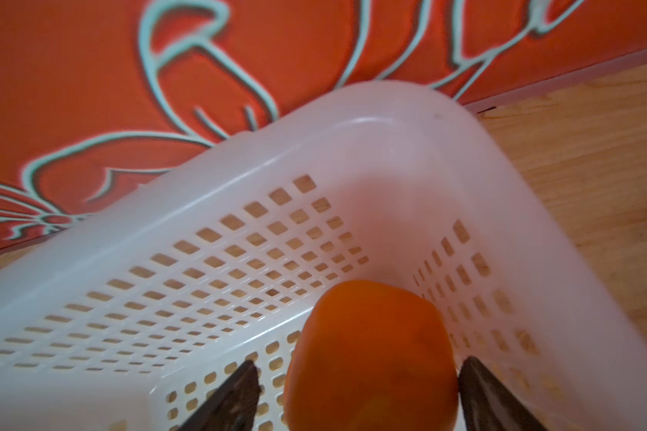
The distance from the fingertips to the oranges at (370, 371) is 6 mm.
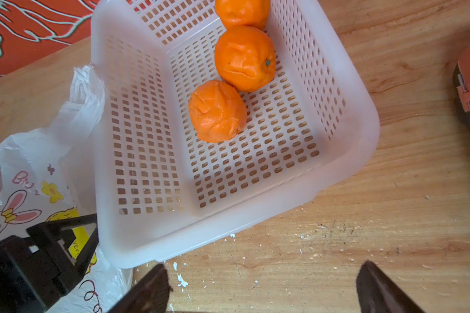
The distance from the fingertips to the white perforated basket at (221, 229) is 86 mm.
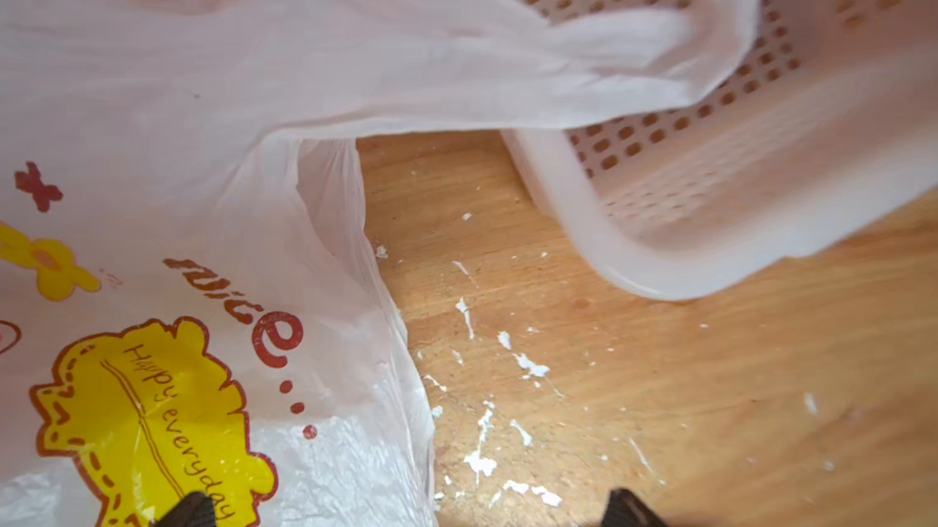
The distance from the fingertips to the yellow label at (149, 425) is 134 mm.
